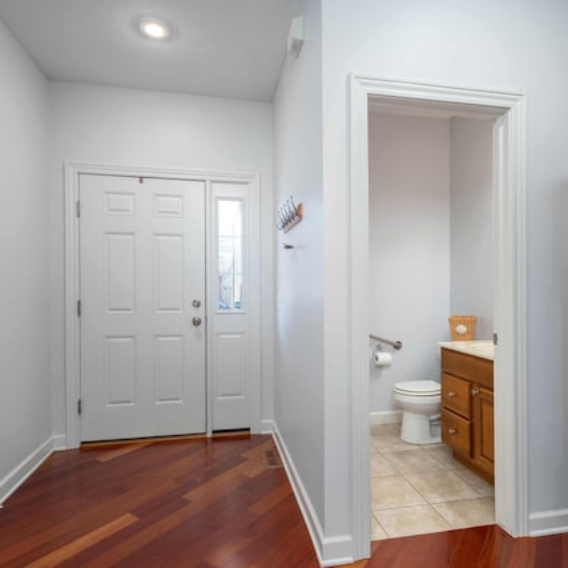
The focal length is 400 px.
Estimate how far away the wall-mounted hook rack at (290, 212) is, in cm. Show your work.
Edges: (290, 196), (290, 230)
True size ≈ 21.2 cm
Apparent size = 230 - 196 = 34 px
Depth = focal length * true size / apparent size = 400 * 21.2 / 34 = 249.4 cm
